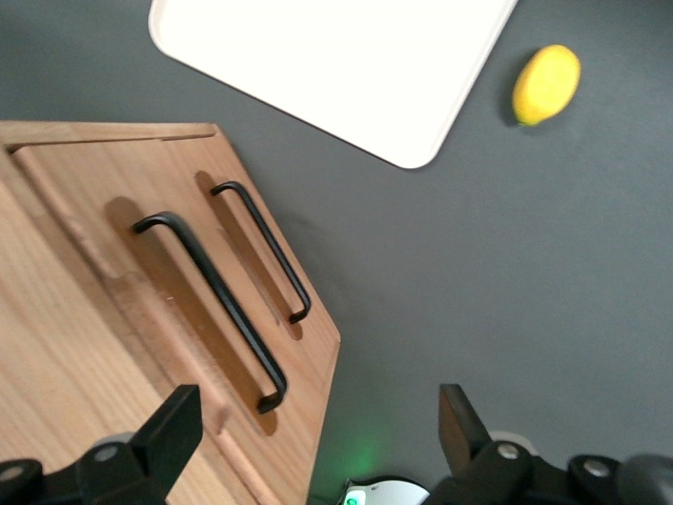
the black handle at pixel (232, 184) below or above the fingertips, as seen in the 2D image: above
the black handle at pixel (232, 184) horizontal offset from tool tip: 4 inches left
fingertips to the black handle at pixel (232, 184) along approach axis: 11 inches
